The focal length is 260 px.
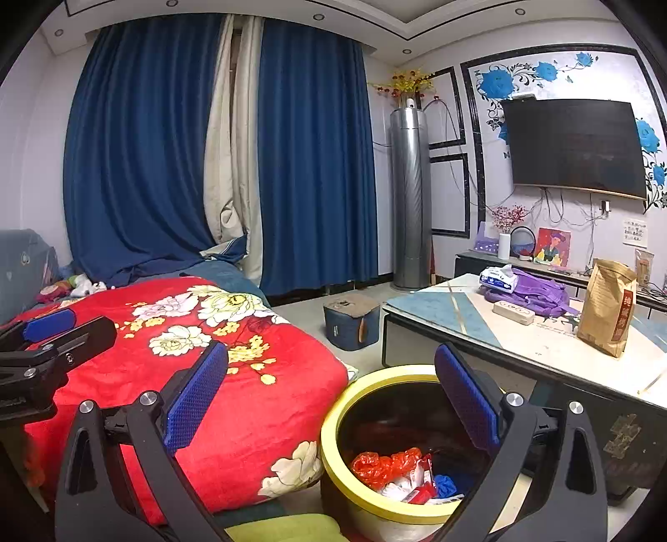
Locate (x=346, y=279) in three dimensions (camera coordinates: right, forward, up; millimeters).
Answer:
(138, 2407, -54)

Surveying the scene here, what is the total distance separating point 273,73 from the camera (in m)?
1.61

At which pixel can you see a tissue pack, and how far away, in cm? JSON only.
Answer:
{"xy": [498, 275], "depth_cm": 86.7}

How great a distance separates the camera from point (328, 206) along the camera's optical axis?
7.063 feet

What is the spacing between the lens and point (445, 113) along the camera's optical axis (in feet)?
6.61

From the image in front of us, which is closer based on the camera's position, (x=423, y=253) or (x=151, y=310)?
(x=151, y=310)

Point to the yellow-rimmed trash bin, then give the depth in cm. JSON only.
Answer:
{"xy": [377, 442], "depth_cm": 37.3}

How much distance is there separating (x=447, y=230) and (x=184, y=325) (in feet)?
8.03

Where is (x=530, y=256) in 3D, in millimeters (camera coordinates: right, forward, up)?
(1569, 1570, 139)

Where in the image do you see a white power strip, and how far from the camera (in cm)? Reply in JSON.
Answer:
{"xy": [514, 313], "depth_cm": 68.1}

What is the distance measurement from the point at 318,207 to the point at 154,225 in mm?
1337

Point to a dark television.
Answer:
(577,146)

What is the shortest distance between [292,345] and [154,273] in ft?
4.81

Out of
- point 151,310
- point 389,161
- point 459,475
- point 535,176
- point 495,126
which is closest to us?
point 459,475

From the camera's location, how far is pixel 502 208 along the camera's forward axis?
1.72m

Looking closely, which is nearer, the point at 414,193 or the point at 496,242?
the point at 496,242

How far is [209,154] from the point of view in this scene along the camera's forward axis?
1.50 meters

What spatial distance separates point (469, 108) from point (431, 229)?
51.70 inches

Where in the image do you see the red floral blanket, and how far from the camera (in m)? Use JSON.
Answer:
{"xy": [234, 375], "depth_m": 0.265}

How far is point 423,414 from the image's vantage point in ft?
1.24

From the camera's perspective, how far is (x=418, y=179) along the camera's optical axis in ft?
7.16

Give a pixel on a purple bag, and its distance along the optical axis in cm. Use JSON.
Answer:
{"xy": [534, 294], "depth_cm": 75.3}

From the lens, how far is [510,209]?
163.6 cm
